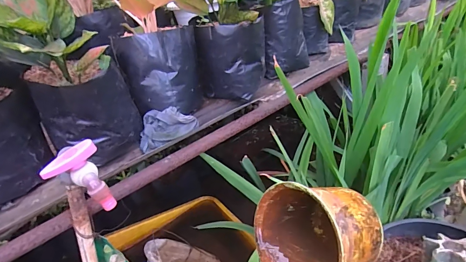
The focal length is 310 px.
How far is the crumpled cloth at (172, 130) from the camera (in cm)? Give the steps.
Endpoints: (139, 147), (197, 119)
True size ≈ 12.0 cm
Size in pixels = √((197 - 139)² + (147 - 119)²) = 64 px
Depth = focal length × true size / size in pixels = 310 × 12.0 / 64 = 58.1 cm
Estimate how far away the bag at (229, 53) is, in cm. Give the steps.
Endpoints: (232, 24), (232, 100)
True size ≈ 16.7 cm
Size in pixels = 100 - 24 = 76 px
Depth = focal length × true size / size in pixels = 310 × 16.7 / 76 = 68.1 cm
